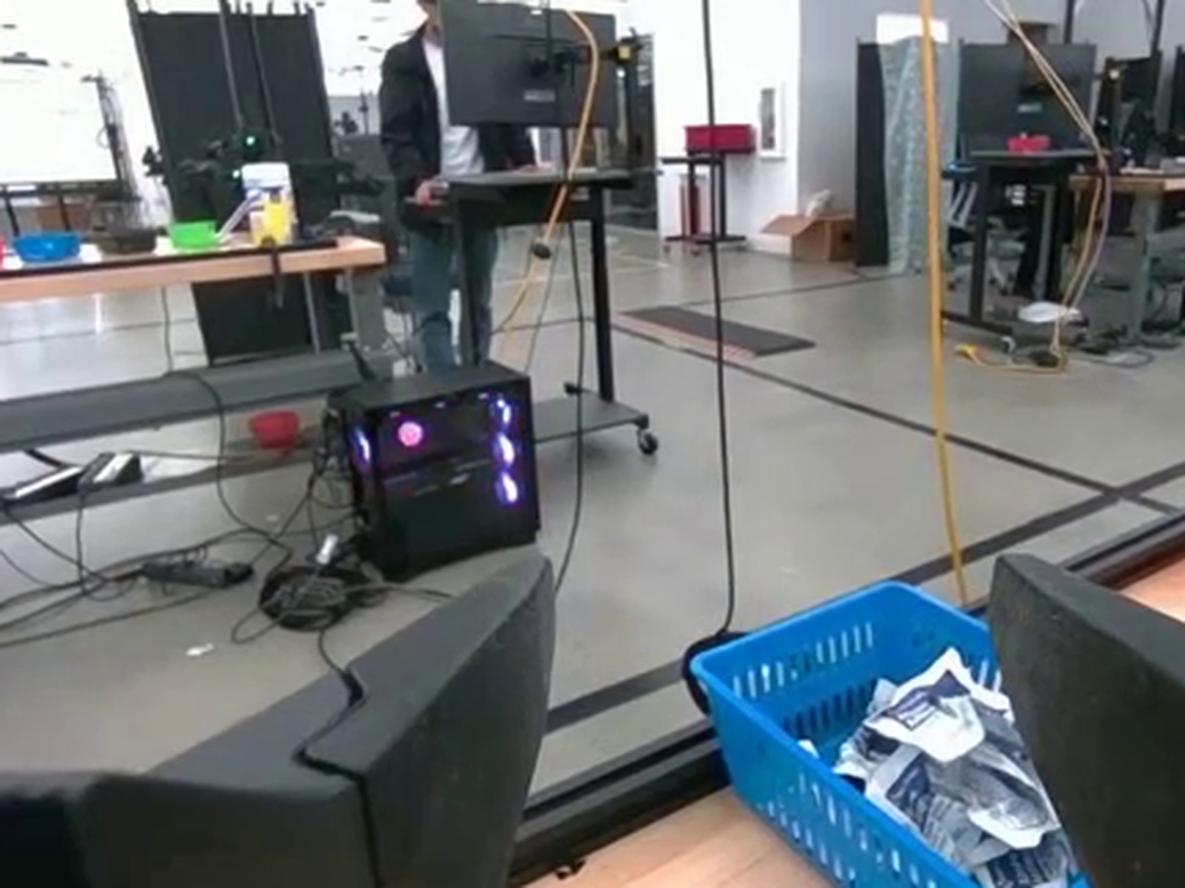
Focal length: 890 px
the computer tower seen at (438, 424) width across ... 0.45 m
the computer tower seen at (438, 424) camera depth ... 2.18 m
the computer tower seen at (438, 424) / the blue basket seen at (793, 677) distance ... 1.94 m
